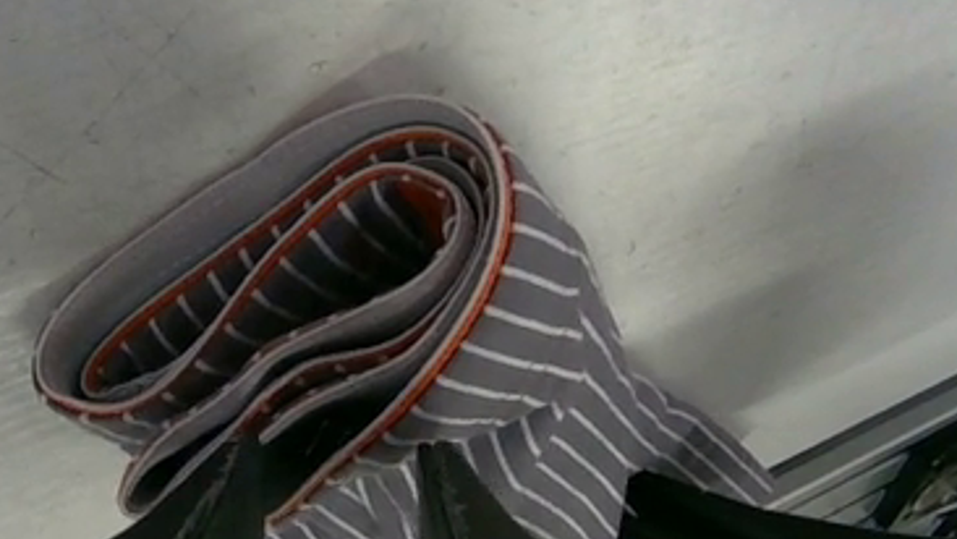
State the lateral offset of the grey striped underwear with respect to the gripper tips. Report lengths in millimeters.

right: 5

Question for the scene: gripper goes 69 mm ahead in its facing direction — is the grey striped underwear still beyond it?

no

